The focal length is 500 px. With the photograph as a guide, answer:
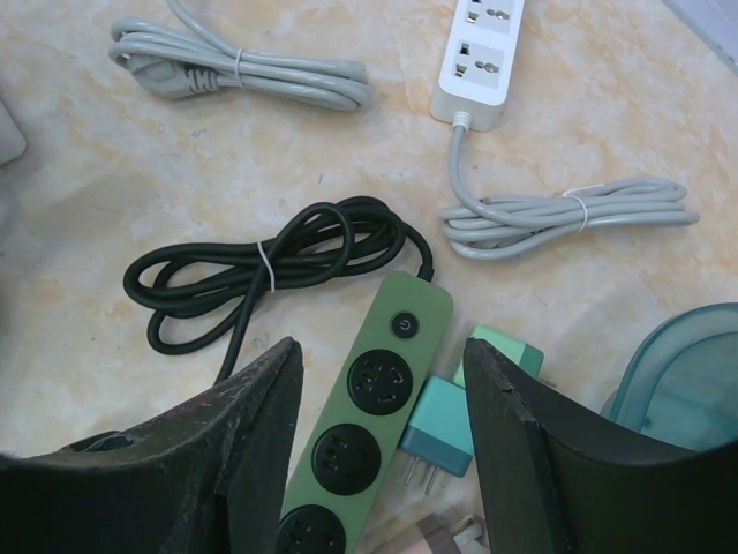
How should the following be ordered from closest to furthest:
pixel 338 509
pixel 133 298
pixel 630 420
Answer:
pixel 630 420, pixel 338 509, pixel 133 298

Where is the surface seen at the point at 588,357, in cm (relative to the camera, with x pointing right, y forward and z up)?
(14.5, 32.0, -5.3)

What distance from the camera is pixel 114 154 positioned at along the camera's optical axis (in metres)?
0.346

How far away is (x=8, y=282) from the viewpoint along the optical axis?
1.040 ft

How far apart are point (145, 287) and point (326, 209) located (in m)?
0.114

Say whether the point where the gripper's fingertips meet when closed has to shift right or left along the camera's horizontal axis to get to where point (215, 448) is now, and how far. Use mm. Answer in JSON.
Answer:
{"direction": "left", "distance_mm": 29}

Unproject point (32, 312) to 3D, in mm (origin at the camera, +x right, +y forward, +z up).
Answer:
(-203, 312, -21)

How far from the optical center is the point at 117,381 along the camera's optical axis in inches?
11.92

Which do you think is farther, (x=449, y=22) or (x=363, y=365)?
(x=449, y=22)

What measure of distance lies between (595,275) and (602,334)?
0.041 meters

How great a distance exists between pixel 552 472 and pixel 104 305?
310 millimetres

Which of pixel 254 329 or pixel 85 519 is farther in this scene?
pixel 254 329

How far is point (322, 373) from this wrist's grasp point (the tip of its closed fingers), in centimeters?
16.8

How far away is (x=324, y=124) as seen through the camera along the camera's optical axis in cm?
36.1

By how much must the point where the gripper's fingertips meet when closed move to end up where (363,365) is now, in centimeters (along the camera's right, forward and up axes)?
(-0.8, 13.3, -2.8)

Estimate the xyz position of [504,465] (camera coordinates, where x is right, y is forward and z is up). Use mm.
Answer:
(27, 97, -38)

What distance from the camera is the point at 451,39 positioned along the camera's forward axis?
35.2 cm

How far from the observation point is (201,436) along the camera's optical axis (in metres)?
0.079

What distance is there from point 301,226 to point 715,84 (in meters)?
0.363

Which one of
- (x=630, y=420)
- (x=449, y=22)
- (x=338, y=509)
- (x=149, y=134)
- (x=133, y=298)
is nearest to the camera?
(x=630, y=420)

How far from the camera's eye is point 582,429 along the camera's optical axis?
0.078 m

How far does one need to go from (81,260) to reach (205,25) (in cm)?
19.7

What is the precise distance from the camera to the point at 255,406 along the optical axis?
0.326 feet

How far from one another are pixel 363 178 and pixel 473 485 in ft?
0.695

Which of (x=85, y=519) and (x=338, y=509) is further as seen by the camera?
(x=338, y=509)

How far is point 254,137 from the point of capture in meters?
0.355

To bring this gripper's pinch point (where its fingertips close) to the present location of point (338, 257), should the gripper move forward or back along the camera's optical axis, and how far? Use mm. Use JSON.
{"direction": "forward", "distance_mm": 149}
